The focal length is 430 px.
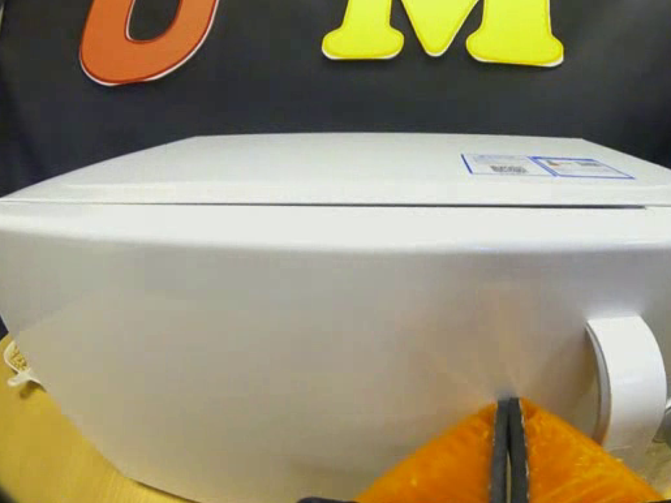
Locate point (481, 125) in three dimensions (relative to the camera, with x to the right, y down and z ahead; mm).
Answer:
(186, -193, 508)

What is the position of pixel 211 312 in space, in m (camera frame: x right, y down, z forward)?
(-0.043, 0.022, 0.135)

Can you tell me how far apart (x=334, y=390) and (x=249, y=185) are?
90 mm

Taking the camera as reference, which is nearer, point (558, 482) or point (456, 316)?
point (558, 482)

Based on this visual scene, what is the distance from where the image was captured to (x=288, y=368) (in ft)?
0.454

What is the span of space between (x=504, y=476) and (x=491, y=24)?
0.586 metres

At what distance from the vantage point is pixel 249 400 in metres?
0.150

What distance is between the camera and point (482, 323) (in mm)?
119

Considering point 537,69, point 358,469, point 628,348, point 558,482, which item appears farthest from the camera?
point 537,69

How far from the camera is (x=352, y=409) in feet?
0.466

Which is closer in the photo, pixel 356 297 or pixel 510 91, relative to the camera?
pixel 356 297

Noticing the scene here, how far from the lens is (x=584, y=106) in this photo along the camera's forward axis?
18.63 inches

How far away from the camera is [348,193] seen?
5.74 inches

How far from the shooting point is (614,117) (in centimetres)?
46.7

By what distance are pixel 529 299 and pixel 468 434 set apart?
5.3 cm

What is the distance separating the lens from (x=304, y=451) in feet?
0.519

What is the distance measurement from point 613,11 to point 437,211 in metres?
0.607

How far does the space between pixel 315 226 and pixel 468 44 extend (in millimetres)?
498

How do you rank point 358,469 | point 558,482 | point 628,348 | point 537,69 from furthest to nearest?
point 537,69 > point 358,469 > point 628,348 > point 558,482

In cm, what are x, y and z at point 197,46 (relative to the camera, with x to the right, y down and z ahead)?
(-23.2, -30.8, 51.3)

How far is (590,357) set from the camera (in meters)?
0.117

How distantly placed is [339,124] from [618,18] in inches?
17.88
